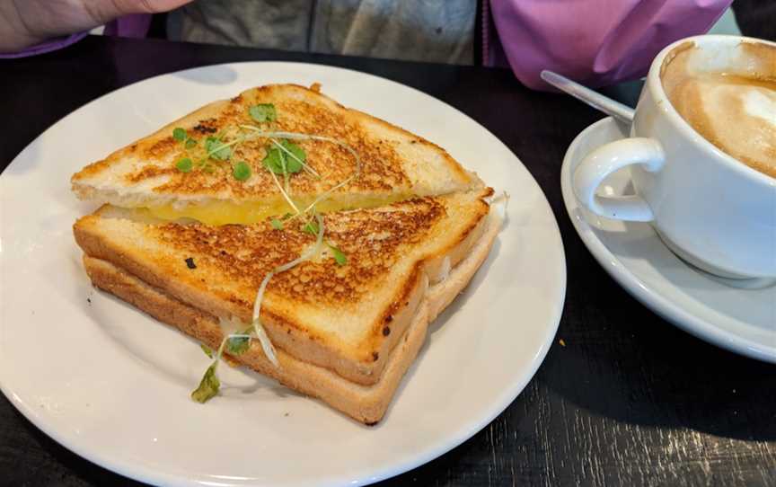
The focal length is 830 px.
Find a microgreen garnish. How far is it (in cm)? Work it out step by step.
Pixel: (277, 165)
Edges: (215, 394), (274, 109)
Span in the image = √((274 - 215)² + (394 - 109)²) = 291 px
Actual span ≈ 13.0 cm
Distance = focal length × actual span / span in the image = 830 × 13.0 / 291 = 37.1 cm
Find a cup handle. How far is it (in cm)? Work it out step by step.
Pixel: (612, 164)
Edges: (590, 210), (650, 138)
Span in the image = √((650 - 590)² + (210 - 138)²) = 94 px
Actual span ≈ 3.8 cm
Distance = focal length × actual span / span in the image = 830 × 3.8 / 94 = 33.6 cm
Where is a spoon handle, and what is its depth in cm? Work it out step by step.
Pixel: (589, 96)
Edges: (541, 73), (632, 118)
Span in the image = √((632 - 541)² + (118 - 73)²) = 102 px
Actual span ≈ 5.3 cm
Distance = focal length × actual span / span in the image = 830 × 5.3 / 102 = 43.1 cm
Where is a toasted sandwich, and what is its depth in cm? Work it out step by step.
Pixel: (291, 240)
Edges: (75, 190), (471, 272)
Span in the image = √((471 - 75)² + (272 - 190)²) = 404 px
Actual span ≈ 17.0 cm
Distance = focal length × actual span / span in the image = 830 × 17.0 / 404 = 34.9 cm
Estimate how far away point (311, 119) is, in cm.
40.6
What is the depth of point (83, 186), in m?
0.36
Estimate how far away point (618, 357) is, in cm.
34.6
